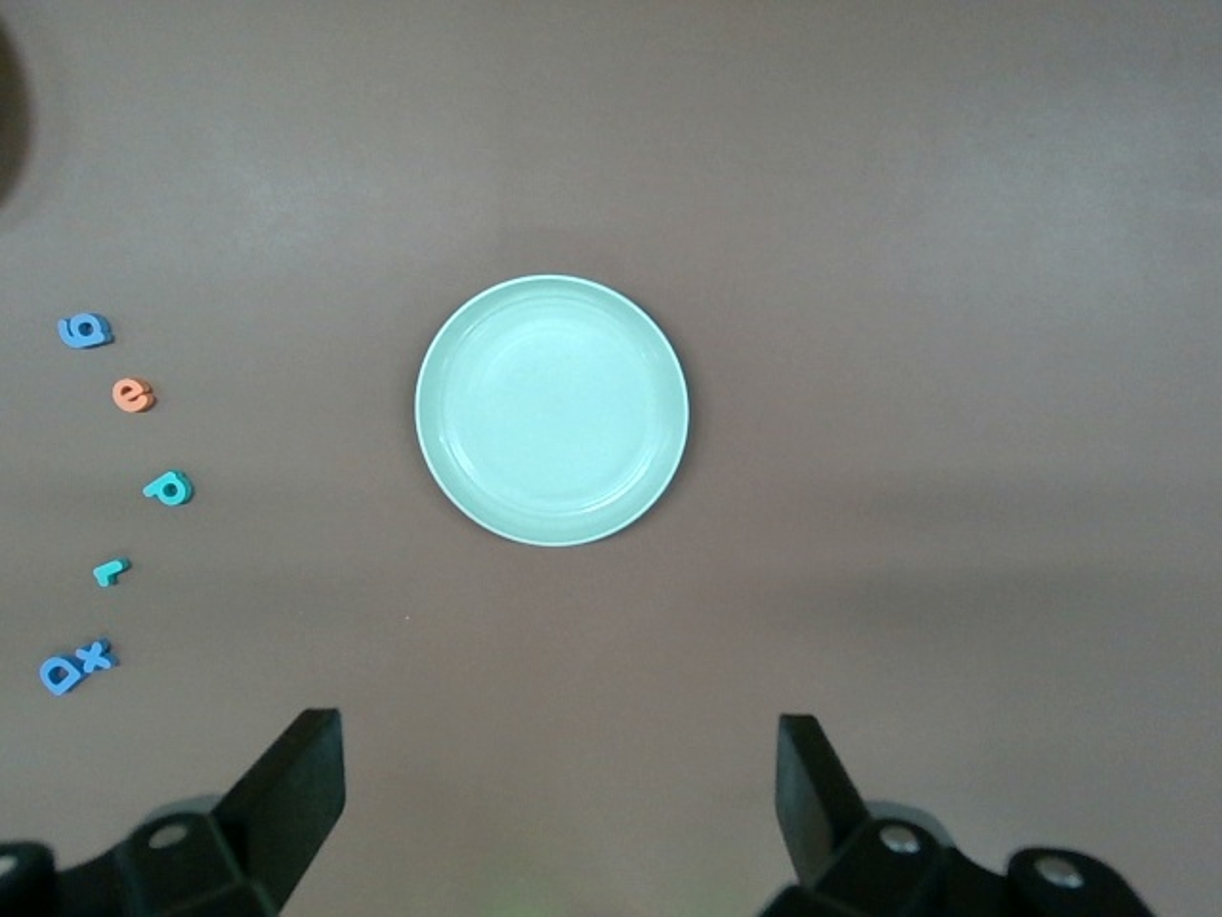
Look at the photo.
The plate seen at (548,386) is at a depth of 0.553 metres.
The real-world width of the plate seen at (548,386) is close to 0.198 metres.
